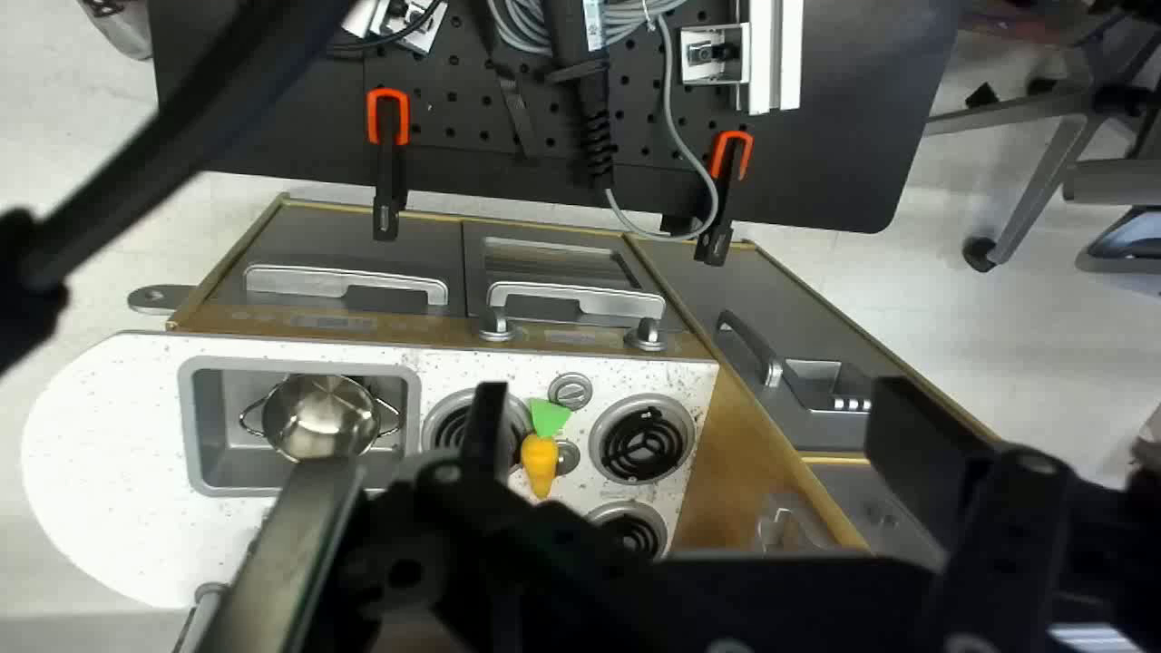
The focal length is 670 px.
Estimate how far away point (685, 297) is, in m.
0.946
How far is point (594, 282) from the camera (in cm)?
98.6
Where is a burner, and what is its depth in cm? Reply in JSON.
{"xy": [642, 443], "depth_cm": 79.0}
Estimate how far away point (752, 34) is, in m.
0.482
